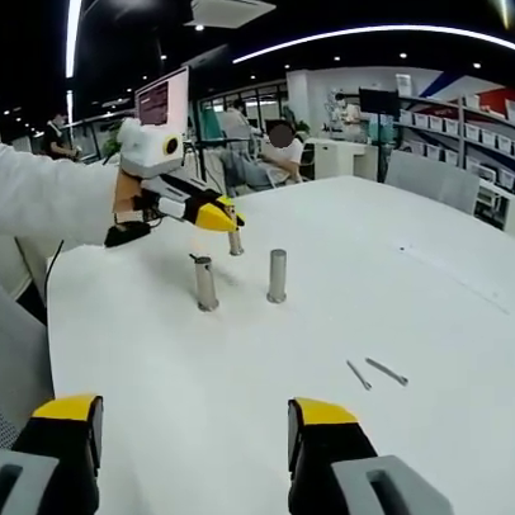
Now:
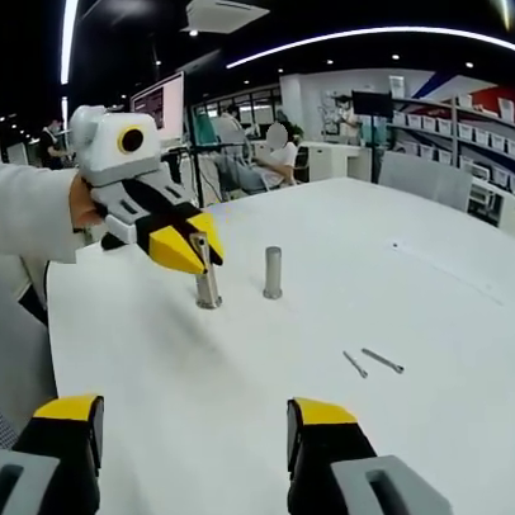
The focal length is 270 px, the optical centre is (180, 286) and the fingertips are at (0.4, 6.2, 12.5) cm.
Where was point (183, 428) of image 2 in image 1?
[182, 433]
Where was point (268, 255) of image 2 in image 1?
[272, 258]
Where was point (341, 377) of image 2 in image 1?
[344, 386]
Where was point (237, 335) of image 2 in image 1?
[240, 339]
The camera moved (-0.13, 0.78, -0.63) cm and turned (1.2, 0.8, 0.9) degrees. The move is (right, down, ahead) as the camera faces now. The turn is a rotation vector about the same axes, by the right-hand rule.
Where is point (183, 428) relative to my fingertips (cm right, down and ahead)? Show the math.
Same point in image 1: (182, 433)
Lens distortion: too large to triangulate
Estimated depth ≈ 19.8 cm
Right of the camera ≈ 0.2 cm
Down from the camera ≈ 11.6 cm
Offset = (right, down, depth) - fingertips = (0.2, 11.6, 19.8) - (0.4, 6.2, 12.5) = (-0.2, 5.4, 7.3) cm
Between the fingers? no
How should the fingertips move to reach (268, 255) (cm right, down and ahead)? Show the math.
Same point in image 1: (272, 258)
Lens distortion: small
Without the rotation = (272, 258) rotated by (-1.2, -0.8, -0.9) degrees = (267, 262)
Disparity in y = 262 - 255 = 7 px, too small to triangulate
Estimated depth ≈ 30.3 cm
Right of the camera ≈ 10.3 cm
Down from the camera ≈ -3.6 cm
Offset = (right, down, depth) - fingertips = (10.3, -3.6, 30.3) - (0.4, 6.2, 12.5) = (9.9, -9.8, 17.8) cm
Between the fingers? no
